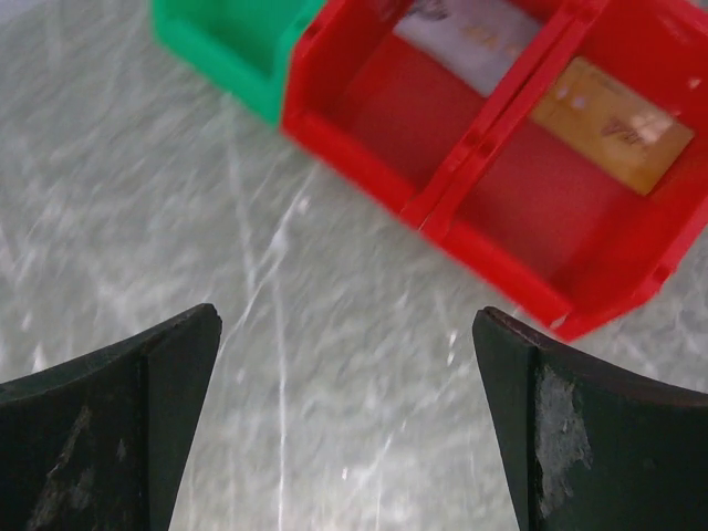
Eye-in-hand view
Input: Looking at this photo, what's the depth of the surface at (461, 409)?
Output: about 12.3 inches
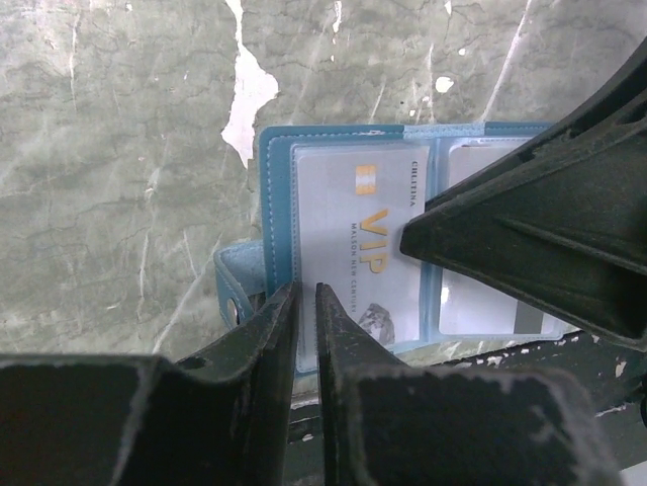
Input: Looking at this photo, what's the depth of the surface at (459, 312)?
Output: about 6.9 inches
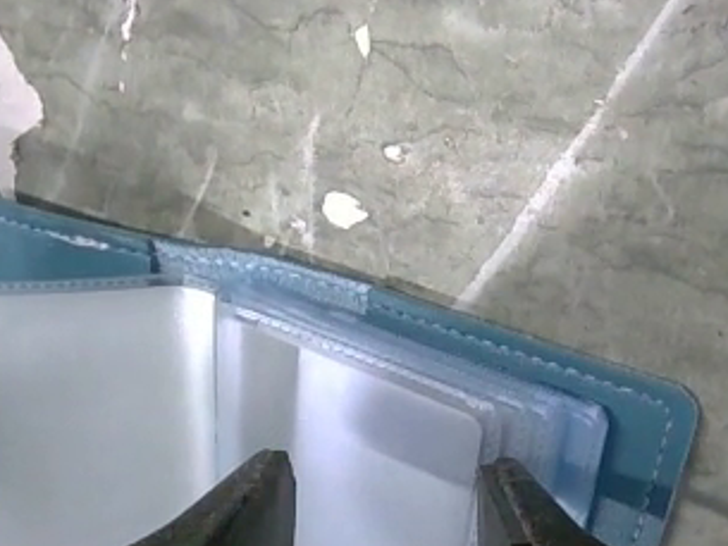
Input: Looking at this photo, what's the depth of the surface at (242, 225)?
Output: about 6.9 inches
